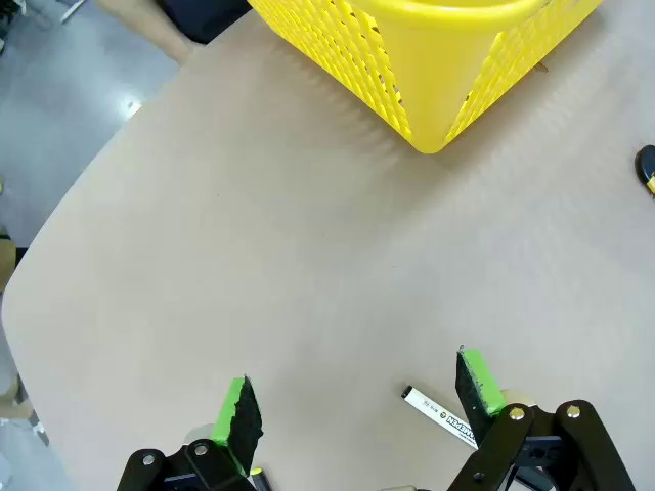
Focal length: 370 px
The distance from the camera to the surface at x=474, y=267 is 0.233 m.
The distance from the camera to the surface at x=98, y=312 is 0.290 m.
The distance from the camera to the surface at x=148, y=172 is 0.297 m.
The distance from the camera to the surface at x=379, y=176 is 0.255 m.
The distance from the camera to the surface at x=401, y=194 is 0.250 m.
